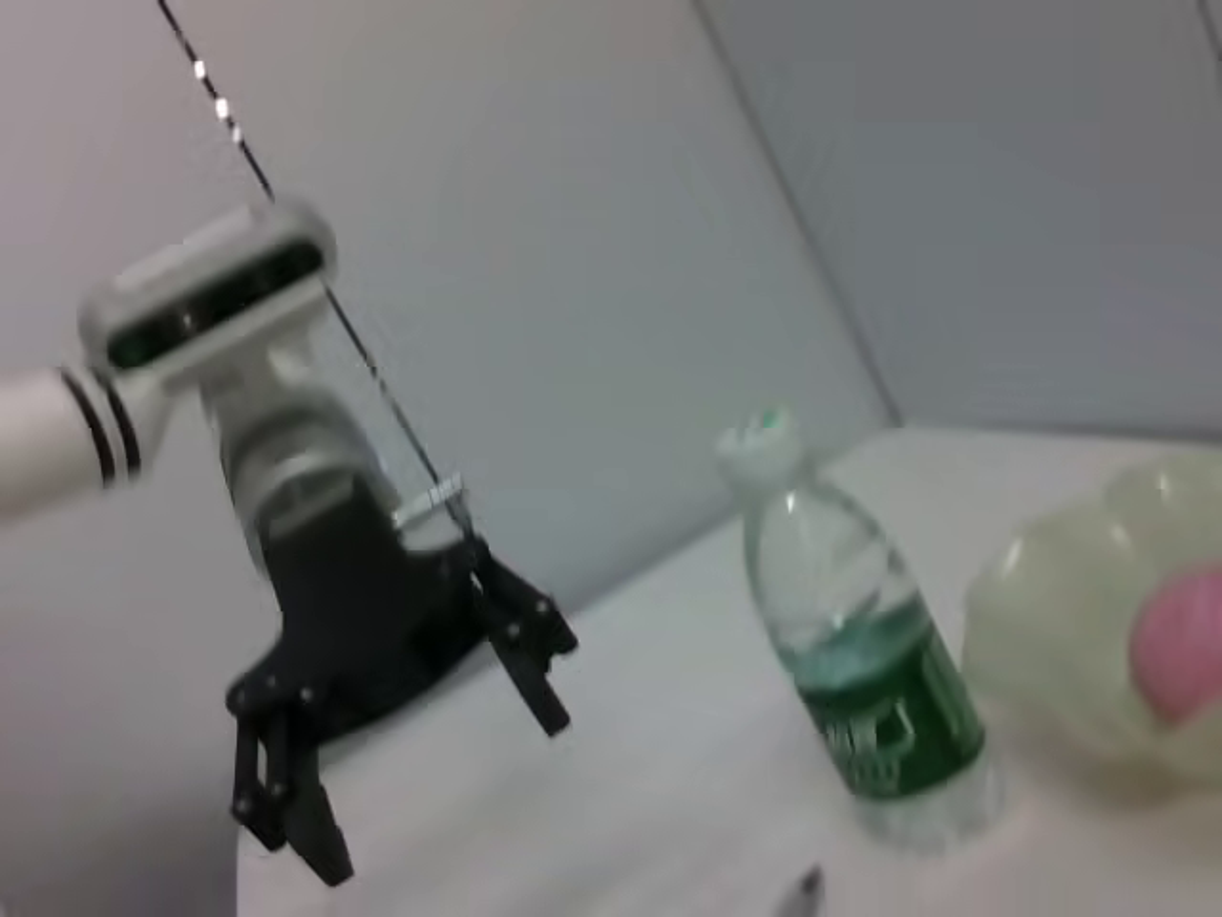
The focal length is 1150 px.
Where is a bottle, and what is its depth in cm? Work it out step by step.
Pixel: (854, 639)
Edge pixels: (749, 423), (958, 842)
Size in the image = sqrt((958 - 749)**2 + (842 - 423)**2) = 468 px
Real size ~ 17.9 cm
Depth = focal length * real size / size in the image = 1150 * 17.9 / 468 = 44.0 cm
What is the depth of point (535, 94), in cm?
87.7
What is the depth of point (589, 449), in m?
0.921
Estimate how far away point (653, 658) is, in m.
0.748
